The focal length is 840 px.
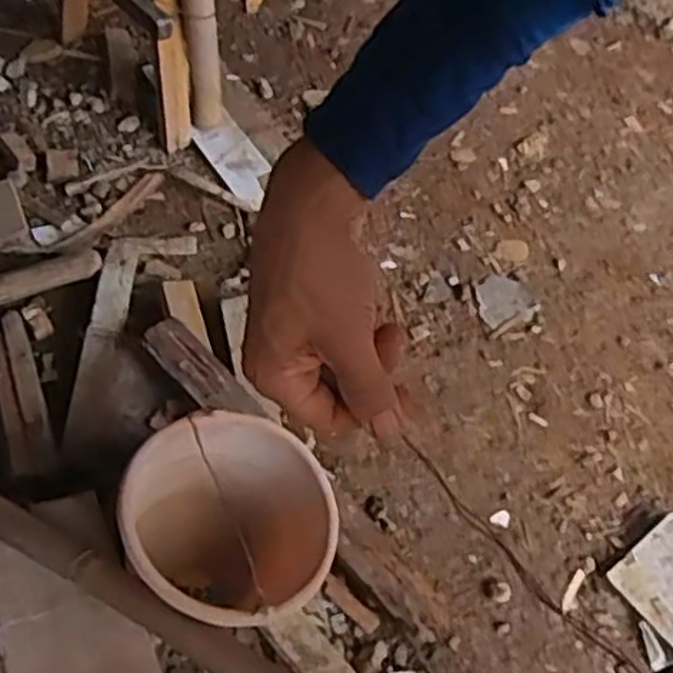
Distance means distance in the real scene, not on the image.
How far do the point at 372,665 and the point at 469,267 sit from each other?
711 millimetres

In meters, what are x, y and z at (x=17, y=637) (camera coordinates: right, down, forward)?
(-0.382, 0.360, 1.024)

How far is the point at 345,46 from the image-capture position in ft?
5.947

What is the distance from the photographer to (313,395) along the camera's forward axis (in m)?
0.420

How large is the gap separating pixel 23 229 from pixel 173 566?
727 millimetres

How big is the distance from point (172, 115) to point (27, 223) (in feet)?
1.126

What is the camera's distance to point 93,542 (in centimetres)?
105.6

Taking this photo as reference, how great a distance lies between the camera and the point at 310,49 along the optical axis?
5.938 ft

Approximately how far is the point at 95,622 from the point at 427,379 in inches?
24.98

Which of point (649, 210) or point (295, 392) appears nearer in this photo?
point (295, 392)

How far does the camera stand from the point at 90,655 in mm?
1045

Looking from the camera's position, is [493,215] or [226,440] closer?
[226,440]

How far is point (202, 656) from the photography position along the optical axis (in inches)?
37.64

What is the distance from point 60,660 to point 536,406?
0.802 metres

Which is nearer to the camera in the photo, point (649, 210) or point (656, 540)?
point (656, 540)

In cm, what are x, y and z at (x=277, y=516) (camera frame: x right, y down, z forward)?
(-8.1, 24.6, 117.2)

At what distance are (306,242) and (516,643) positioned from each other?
0.988 m

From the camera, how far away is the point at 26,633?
1031mm

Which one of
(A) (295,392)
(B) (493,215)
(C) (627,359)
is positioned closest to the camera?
(A) (295,392)

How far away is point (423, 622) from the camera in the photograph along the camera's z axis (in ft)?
3.883

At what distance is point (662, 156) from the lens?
1.702 m

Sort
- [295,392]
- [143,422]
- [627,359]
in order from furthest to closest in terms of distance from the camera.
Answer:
[627,359]
[143,422]
[295,392]

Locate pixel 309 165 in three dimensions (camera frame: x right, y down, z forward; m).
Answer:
(-0.012, -0.077, 0.375)
